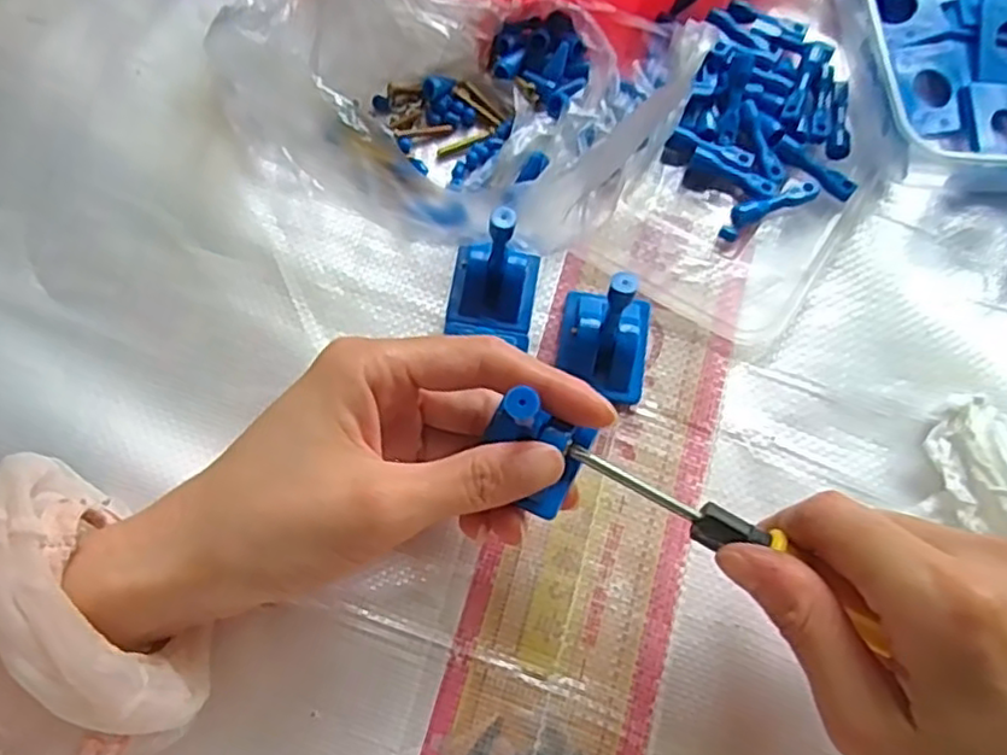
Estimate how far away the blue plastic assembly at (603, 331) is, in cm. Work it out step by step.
Opposite edges: (616, 273), (616, 407)
True size ≈ 5.0 cm
Apparent size = 407 − 273 = 134 px
Focal length ≈ 770 px
Distance = focal length × true size ÷ apparent size = 770 × 5.0 ÷ 134 = 28.7 cm
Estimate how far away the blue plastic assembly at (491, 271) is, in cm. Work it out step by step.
Opposite edges: (506, 207), (481, 335)
True size ≈ 5.0 cm
Apparent size = √((506 − 481)² + (335 − 207)²) = 130 px
Distance = focal length × true size ÷ apparent size = 770 × 5.0 ÷ 130 = 29.6 cm
